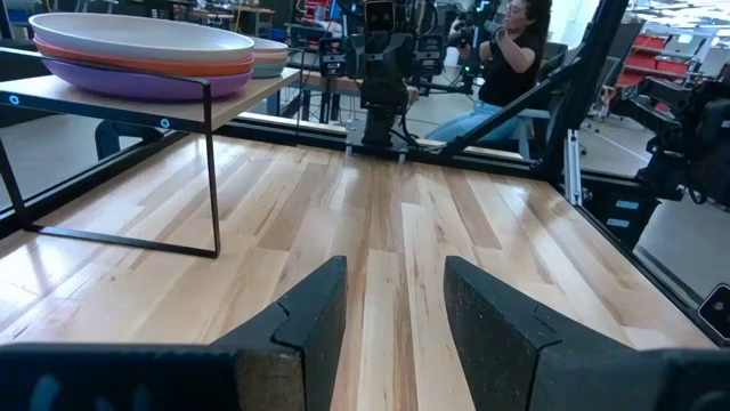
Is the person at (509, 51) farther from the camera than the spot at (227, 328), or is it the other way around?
The person at (509, 51).

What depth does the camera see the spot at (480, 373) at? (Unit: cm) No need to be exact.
About 8cm.

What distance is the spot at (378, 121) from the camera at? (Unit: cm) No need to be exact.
About 74cm.

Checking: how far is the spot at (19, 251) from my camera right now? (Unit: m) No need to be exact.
About 0.35m.

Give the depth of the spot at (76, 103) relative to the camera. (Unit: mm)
About 315mm.

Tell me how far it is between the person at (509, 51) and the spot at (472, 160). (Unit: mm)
About 1263mm.

